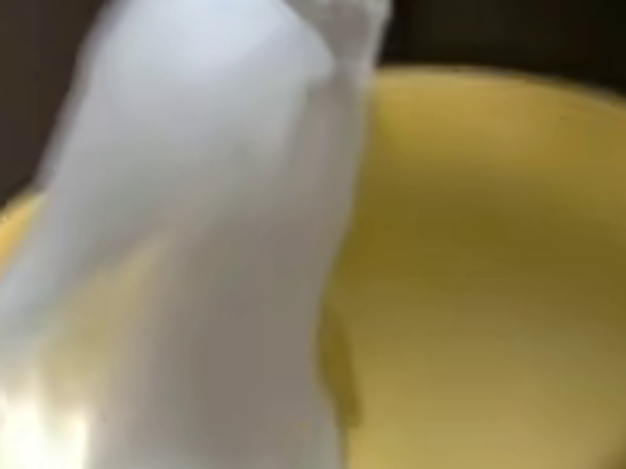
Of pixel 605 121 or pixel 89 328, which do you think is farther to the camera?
pixel 605 121

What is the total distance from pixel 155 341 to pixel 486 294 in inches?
2.38

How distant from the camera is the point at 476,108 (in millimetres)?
161

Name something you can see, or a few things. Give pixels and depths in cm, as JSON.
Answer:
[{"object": "crumpled napkin", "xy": [139, 410], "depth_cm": 13.4}, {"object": "yellow plate", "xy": [548, 316], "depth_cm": 17.1}]

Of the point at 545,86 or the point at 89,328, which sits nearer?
the point at 89,328

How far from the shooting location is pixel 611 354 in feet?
0.562

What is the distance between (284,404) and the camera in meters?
0.143

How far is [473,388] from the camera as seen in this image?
0.555 ft

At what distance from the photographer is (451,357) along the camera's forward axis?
0.169 m

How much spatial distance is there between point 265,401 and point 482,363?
44 mm

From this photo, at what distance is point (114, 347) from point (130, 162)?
25 mm

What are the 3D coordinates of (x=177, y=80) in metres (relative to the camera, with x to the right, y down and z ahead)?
(-0.017, -0.018, 0.123)

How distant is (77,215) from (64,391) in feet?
0.080

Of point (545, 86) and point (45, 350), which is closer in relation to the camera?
point (45, 350)

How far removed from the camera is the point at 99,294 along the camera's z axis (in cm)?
12.8

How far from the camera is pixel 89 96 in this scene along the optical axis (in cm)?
12.4

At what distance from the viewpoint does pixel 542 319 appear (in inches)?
6.73

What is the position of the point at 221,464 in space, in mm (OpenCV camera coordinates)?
(-13, 31, 139)
